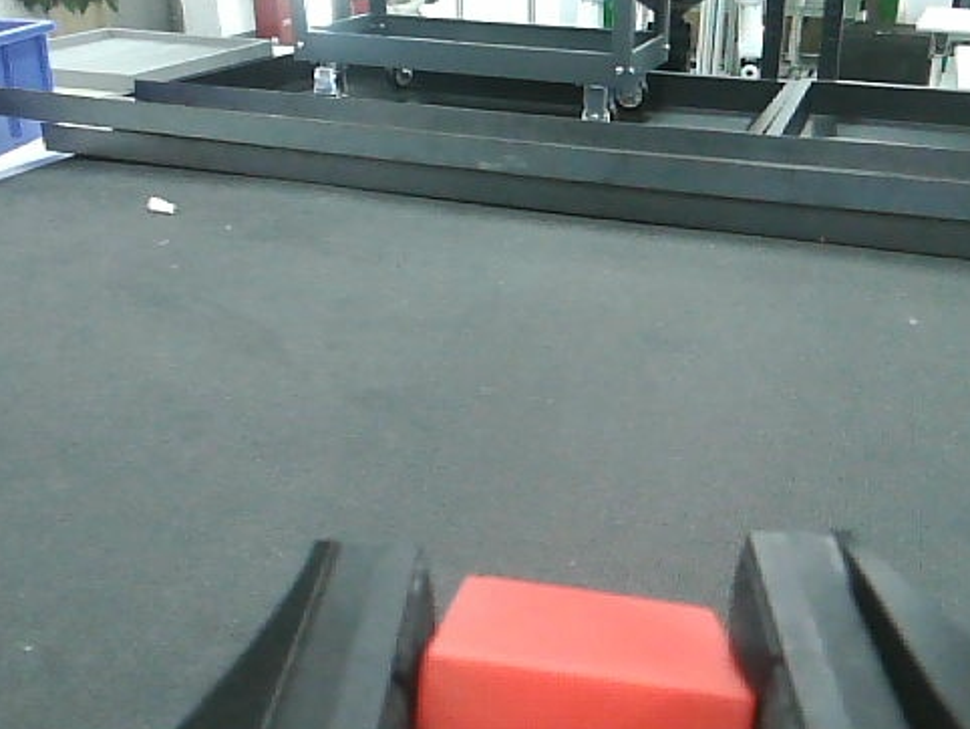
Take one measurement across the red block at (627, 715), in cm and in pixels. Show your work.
True size ≈ 3.2 cm
Opposite edges: (419, 712), (751, 717)
Apparent size = sqrt((751 - 419)^2 + (717 - 712)^2) = 332 px
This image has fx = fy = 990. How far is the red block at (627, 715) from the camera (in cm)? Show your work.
Depth = focal length * true size / apparent size = 990 * 3.2 / 332 = 9.5 cm
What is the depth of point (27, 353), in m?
0.79
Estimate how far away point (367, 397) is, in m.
0.73
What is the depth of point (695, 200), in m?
1.06
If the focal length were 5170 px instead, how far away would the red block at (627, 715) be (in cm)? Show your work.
Depth = focal length * true size / apparent size = 5170 * 3.2 / 332 = 49.8 cm
